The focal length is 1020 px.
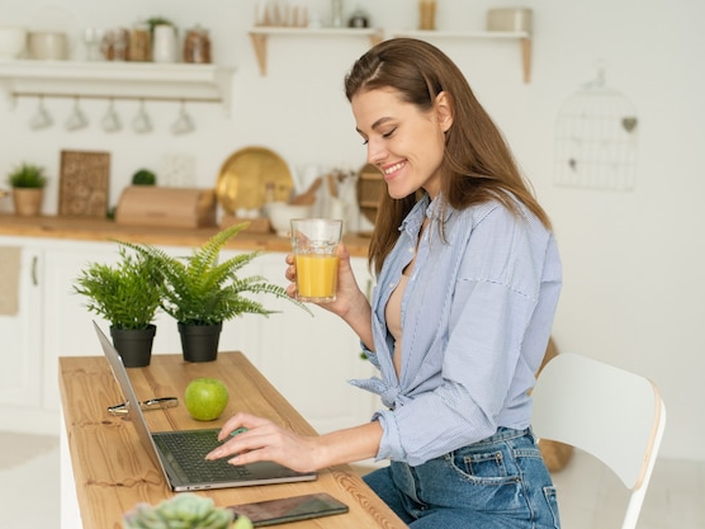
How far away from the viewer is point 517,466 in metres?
1.69

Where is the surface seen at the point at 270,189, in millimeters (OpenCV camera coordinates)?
(-376, -344, 4703)

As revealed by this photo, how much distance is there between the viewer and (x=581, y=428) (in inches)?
72.6

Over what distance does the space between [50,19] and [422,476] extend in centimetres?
380

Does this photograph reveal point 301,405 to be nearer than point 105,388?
No

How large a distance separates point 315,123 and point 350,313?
275cm

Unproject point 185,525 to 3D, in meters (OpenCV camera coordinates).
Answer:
(-0.15, 0.23, 0.90)

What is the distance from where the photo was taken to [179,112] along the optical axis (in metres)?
4.84

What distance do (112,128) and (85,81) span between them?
10.1 inches

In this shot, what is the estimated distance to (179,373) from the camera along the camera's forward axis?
224cm

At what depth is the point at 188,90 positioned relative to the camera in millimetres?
4808

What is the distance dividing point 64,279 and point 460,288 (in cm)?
306

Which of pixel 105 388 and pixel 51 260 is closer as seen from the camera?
pixel 105 388

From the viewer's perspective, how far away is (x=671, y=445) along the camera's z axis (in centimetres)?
447

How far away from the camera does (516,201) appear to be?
168 centimetres

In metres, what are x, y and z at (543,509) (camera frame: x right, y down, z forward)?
(0.31, 0.40, 1.67)

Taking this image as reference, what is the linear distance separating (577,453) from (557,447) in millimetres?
293

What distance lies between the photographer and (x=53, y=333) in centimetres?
437

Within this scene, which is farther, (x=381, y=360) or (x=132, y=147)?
(x=132, y=147)

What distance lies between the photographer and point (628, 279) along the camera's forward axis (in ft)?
14.7

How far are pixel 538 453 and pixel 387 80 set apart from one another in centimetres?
69
